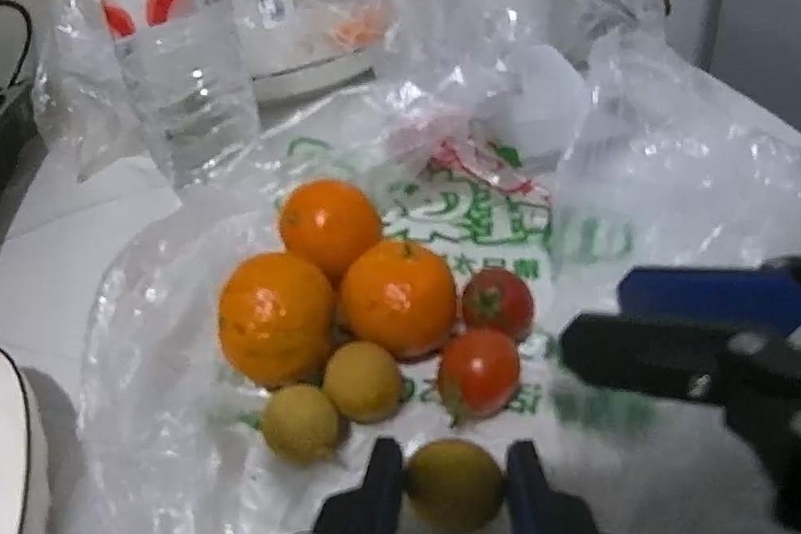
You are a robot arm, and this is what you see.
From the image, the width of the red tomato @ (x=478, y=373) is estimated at 1.0 inches.
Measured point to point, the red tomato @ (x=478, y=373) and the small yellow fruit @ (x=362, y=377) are 1.4 inches apart.
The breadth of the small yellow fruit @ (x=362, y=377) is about 0.9 inches.
